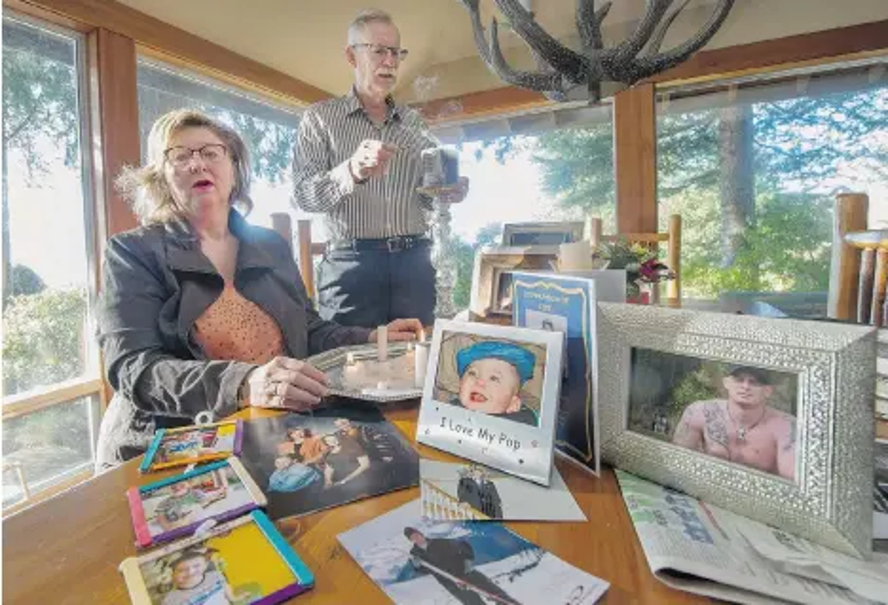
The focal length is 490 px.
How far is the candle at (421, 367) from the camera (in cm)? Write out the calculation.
Edges: (422, 341), (419, 387)
Real size ~ 8.7 cm
Size in the image = sqrt((422 - 419)**2 + (387 - 341)**2) = 46 px
Distance = focal length * real size / size in the image = 490 * 8.7 / 46 = 92.7 cm
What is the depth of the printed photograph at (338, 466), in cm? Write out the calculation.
Edges: (248, 472), (409, 441)
Real size ~ 21.2 cm
Size in the image = sqrt((409 - 248)**2 + (472 - 441)**2) = 164 px
Distance = focal length * real size / size in the image = 490 * 21.2 / 164 = 63.3 cm
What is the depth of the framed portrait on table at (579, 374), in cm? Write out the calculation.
Edges: (557, 273), (560, 453)
Real size ~ 22.8 cm
Size in the image = sqrt((560 - 557)**2 + (453 - 273)**2) = 180 px
Distance = focal length * real size / size in the image = 490 * 22.8 / 180 = 62.1 cm
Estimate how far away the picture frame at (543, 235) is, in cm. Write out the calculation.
Edges: (502, 234), (583, 233)
Real size ~ 30.7 cm
Size in the image = sqrt((583 - 502)**2 + (234 - 233)**2) = 81 px
Distance = focal length * real size / size in the image = 490 * 30.7 / 81 = 185.7 cm
